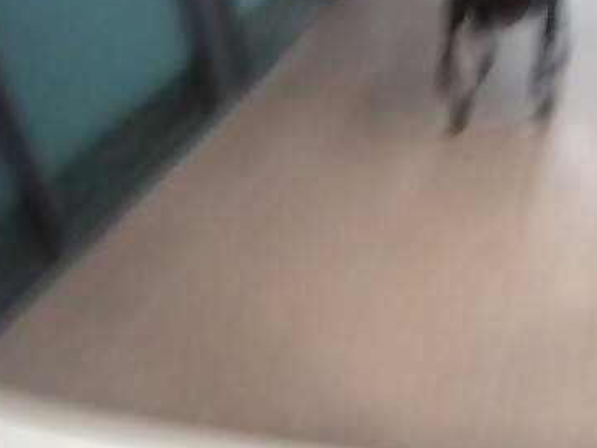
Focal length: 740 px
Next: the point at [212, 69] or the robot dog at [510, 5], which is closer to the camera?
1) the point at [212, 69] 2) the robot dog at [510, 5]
2
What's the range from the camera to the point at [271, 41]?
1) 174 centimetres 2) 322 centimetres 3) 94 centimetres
2
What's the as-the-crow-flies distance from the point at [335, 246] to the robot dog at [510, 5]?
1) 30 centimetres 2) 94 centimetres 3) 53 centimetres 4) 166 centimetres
2
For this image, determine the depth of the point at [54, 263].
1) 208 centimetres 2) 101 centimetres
1
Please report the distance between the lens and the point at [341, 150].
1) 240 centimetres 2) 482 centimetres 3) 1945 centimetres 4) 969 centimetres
1
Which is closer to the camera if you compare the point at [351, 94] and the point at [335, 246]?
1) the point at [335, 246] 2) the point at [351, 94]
1
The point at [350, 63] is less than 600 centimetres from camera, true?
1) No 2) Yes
2
